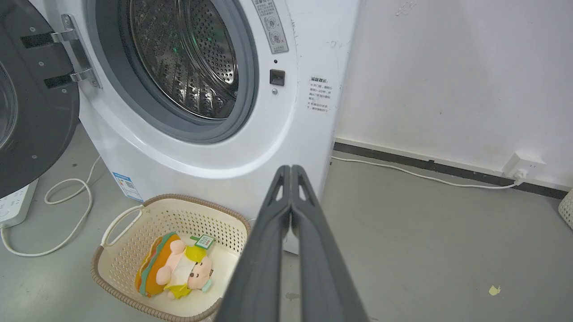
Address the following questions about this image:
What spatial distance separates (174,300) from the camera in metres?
0.50

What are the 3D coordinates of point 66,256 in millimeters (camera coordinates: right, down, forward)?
(-601, 271, 568)

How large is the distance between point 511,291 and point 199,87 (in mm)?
938

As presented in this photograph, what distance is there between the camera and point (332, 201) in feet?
2.50

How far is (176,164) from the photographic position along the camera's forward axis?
0.52m

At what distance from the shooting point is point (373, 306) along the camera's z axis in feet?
1.69

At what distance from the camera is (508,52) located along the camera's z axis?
1.944 ft

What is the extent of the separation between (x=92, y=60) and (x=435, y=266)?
0.96 m

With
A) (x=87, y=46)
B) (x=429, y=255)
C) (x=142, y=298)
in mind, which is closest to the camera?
(x=87, y=46)

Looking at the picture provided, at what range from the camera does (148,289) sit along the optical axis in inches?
18.44

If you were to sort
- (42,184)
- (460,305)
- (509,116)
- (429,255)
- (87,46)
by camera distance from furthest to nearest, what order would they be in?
(42,184), (509,116), (429,255), (460,305), (87,46)

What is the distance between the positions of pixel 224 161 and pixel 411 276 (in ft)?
1.88

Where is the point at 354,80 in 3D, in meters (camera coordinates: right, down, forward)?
(0.247, -0.277, 0.779)

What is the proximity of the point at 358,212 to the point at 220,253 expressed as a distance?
45.2cm

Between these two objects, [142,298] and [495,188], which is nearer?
[142,298]

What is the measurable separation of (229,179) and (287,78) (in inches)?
9.90

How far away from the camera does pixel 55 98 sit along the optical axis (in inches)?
15.76

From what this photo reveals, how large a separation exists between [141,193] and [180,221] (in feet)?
0.54

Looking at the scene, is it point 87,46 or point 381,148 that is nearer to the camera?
point 87,46

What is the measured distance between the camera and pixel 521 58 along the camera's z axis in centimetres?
59.1

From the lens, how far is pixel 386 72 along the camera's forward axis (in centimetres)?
73.4

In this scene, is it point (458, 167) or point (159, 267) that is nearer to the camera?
point (159, 267)

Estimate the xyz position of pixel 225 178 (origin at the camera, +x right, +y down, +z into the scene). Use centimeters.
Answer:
(-12.8, 4.4, 47.2)
